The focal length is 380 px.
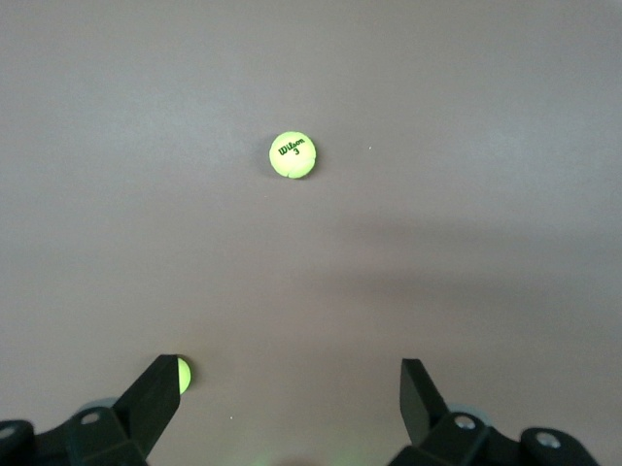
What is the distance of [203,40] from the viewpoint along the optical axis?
572 millimetres

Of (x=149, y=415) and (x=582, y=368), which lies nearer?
(x=149, y=415)

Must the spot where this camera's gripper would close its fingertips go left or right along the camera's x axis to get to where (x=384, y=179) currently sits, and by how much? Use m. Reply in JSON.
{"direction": "right", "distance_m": 0.124}

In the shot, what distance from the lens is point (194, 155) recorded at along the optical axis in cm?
60.0

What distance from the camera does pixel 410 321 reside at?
0.653 m

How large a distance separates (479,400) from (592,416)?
8.43 inches

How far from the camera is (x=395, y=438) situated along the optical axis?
69.2 centimetres

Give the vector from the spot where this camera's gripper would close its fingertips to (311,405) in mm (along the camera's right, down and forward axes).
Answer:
(6, 242, 514)

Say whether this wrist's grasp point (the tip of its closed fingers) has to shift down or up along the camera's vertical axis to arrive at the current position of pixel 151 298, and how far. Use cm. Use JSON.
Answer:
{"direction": "down", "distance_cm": 4.3}

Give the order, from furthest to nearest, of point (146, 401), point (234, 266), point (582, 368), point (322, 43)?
point (582, 368), point (234, 266), point (322, 43), point (146, 401)

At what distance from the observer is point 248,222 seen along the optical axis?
620 mm

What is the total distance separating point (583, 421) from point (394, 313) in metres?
0.419

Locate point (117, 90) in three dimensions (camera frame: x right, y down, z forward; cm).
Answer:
(-30.7, -22.8, 58.2)

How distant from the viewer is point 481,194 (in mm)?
617

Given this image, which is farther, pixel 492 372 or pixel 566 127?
pixel 492 372

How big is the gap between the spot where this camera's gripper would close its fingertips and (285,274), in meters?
0.473

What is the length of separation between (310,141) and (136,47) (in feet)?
1.004

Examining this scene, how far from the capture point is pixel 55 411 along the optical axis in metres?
0.674

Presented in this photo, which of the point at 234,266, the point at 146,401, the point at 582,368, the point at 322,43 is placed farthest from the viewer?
the point at 582,368

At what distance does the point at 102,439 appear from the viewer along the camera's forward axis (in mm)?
97

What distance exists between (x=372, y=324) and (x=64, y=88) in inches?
24.64

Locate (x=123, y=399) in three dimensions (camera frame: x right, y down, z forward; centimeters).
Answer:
(-5.9, 5.1, 11.7)

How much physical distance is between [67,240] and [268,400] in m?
0.441

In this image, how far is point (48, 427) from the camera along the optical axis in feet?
2.229

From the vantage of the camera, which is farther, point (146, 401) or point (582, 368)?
point (582, 368)

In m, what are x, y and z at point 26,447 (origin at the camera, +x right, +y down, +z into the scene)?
(-0.075, 0.055, 0.098)
